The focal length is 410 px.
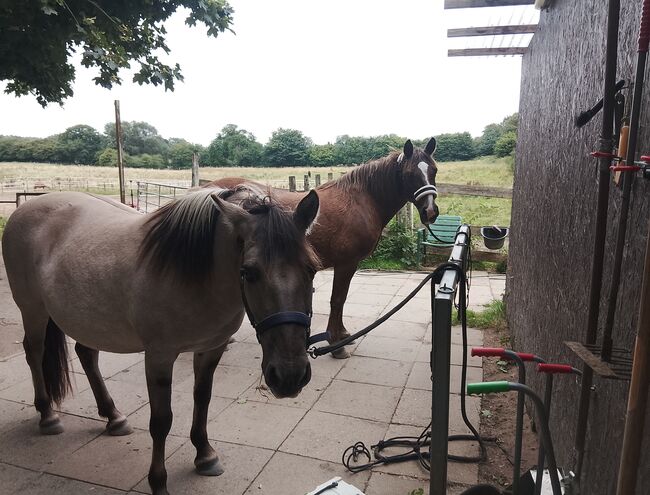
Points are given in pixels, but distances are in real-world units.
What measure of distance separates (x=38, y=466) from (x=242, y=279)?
1.91 meters

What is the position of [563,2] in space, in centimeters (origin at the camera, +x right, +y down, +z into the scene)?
(148, -152, 257)

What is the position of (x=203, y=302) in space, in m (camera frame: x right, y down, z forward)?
(-0.63, 0.28, 2.13)

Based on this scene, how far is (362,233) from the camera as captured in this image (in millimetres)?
4207

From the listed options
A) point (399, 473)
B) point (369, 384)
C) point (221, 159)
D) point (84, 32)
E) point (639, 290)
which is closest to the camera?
point (639, 290)

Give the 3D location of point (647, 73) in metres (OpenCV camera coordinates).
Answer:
(1.01, -0.55, 1.29)

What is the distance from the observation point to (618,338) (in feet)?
4.67

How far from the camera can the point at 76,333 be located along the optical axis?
253cm

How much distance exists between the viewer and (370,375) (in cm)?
373

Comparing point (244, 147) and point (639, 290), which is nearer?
point (639, 290)

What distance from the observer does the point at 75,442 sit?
2.73 meters

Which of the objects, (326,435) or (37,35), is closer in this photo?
(326,435)

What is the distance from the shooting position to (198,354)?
2533 mm

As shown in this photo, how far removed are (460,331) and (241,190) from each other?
3356mm

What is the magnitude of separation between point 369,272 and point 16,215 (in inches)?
236

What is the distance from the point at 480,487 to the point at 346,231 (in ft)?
9.85

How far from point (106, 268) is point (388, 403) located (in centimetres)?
224

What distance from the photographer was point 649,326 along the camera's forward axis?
869 mm

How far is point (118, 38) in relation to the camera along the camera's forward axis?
229 inches

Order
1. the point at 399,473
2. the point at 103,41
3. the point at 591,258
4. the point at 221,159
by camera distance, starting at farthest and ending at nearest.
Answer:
the point at 221,159, the point at 103,41, the point at 399,473, the point at 591,258

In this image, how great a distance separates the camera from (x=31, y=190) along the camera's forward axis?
21.0m

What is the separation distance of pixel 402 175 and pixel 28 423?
12.5 feet
